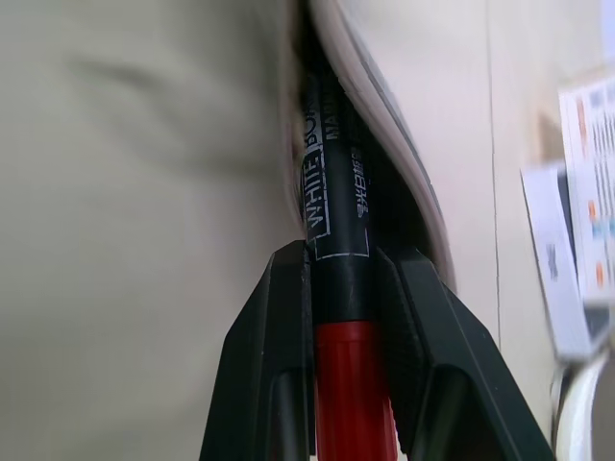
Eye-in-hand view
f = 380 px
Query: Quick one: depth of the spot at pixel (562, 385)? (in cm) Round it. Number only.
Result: 34
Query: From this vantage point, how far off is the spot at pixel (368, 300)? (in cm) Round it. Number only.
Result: 8
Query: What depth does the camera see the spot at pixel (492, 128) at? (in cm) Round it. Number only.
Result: 32
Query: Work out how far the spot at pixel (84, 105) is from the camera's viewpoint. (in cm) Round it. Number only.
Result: 12
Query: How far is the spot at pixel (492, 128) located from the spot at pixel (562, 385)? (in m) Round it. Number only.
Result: 0.24
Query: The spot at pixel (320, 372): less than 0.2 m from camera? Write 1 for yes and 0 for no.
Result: 1
